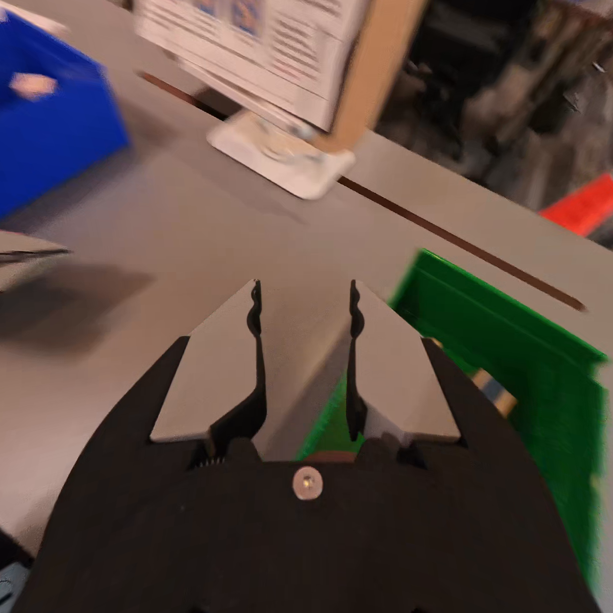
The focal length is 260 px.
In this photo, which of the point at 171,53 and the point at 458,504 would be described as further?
the point at 171,53

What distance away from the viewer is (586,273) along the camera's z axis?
442 mm

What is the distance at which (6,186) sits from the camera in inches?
13.11

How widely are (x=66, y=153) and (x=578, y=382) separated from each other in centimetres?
69.5

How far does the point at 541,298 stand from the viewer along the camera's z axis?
16.04 inches

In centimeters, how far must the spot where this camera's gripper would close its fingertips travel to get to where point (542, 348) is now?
30.2

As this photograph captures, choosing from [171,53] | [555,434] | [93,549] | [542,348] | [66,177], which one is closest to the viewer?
[93,549]

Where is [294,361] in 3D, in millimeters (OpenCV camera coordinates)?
(-15, 68, 319)

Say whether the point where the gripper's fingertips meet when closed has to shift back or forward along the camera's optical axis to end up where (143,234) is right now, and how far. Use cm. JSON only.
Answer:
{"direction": "forward", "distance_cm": 21.5}

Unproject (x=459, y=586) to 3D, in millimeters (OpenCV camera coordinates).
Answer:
(23, 42, 38)

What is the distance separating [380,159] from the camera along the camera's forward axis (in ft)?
1.640

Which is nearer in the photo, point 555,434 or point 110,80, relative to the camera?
point 555,434

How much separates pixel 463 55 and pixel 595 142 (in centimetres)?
177.5

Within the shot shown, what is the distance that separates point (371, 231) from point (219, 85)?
11.14 inches

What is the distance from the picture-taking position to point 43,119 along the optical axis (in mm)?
325

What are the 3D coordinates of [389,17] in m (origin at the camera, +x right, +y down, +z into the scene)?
(0.073, -0.253, 0.225)

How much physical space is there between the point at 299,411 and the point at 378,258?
0.253m

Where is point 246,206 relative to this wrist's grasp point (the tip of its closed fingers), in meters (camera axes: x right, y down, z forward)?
(-0.096, -0.145, 0.259)

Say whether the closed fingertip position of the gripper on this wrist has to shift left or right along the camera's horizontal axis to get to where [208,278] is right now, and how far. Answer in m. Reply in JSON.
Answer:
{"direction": "left", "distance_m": 0.134}

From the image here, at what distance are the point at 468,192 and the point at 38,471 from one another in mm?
724

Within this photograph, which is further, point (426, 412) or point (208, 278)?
point (208, 278)

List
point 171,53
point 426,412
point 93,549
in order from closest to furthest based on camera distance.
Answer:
1. point 93,549
2. point 426,412
3. point 171,53

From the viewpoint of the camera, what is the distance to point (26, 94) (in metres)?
0.405

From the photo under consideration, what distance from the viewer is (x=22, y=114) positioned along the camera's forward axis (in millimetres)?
305

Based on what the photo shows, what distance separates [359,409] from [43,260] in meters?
0.331

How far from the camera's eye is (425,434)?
0.062 metres

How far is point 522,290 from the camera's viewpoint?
0.409 metres
